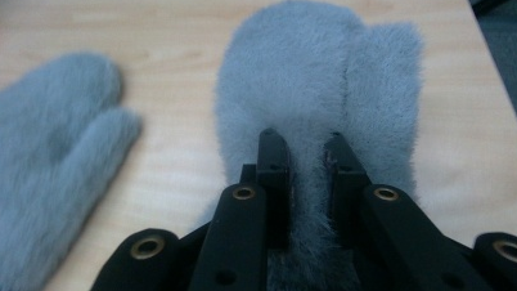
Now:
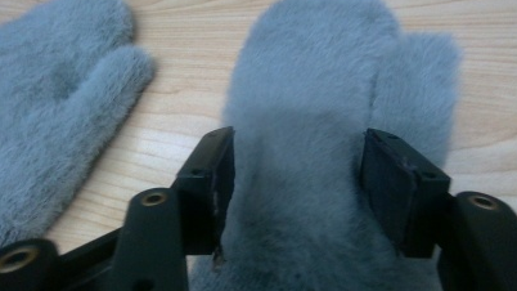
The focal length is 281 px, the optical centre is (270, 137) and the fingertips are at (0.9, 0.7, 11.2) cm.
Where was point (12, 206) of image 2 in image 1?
[13, 268]
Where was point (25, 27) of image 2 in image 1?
[22, 95]
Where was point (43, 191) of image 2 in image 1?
[41, 251]
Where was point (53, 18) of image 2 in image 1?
[47, 85]
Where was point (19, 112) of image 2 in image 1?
[19, 179]
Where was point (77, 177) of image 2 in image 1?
[71, 236]
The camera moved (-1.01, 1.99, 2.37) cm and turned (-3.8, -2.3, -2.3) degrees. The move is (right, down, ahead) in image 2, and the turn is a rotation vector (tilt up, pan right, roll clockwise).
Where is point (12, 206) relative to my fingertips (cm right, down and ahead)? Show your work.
Same point in image 1: (13, 268)
Lens distortion: small
Corrected for the turn = (13, 268) rotated by (3.8, 2.3, 2.3) degrees = (35, 232)
Shift in y = 232 − 206 = 26 px
Pixels from centre = 232 − 137 = 95 px
Depth = (focal length × move down − pixels from centre × move ahead) / shift = (281 × 1.99 − 95 × 2.37) / 26 = (559.19 − 225.15) / 26 = 334.04 / 26 = 12.8 cm
Right of the camera ≈ -11.9 cm
Down from the camera ≈ 3.2 cm
Offset = (right, down, depth) − fingertips = (-11.9, 3.2, 12.8) − (0.9, 0.7, 11.2) = (-12.8, 2.5, 1.6) cm
Between the fingers? no
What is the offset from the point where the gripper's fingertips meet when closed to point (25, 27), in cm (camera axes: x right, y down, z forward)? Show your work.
Same point in image 1: (22, 95)
Lens distortion: small
Corrected for the turn = (22, 95) rotated by (3.8, 2.3, 2.3) degrees = (41, 68)
Shift in y = 68 − 27 = 41 px
Pixels from centre = 68 − 137 = -69 px
Depth = (focal length × move down − pixels from centre × move ahead) / shift = (281 × 1.99 − (-69) × 2.37) / 41 = (559.19 − (-163.53)) / 41 = 722.72 / 41 = 17.6 cm
Right of the camera ≈ -15.6 cm
Down from the camera ≈ -6.9 cm
Offset = (right, down, depth) − fingertips = (-15.6, -6.9, 17.6) − (0.9, 0.7, 11.2) = (-16.5, -7.6, 6.4) cm
Between the fingers? no
